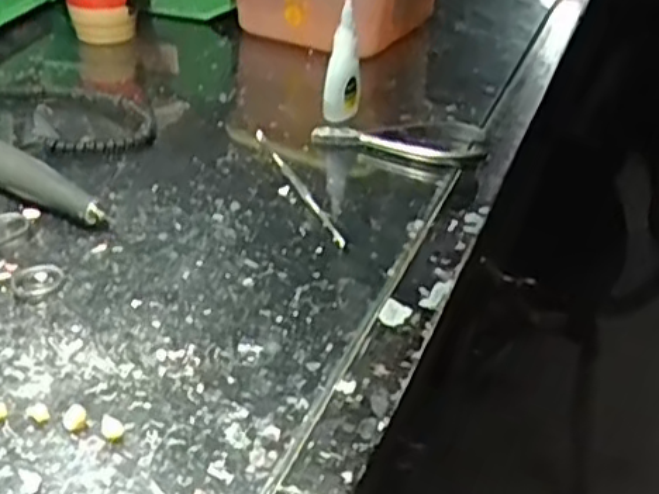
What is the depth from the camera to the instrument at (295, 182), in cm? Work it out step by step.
Edges: (256, 130), (345, 247)
Actual size across the line of sight ≈ 10.1 cm
Apparent size = sqrt((345 - 256)^2 + (247 - 130)^2) = 147 px
Focal length ≈ 800 px
Depth = focal length * actual size / apparent size = 800 * 10.1 / 147 = 55.0 cm
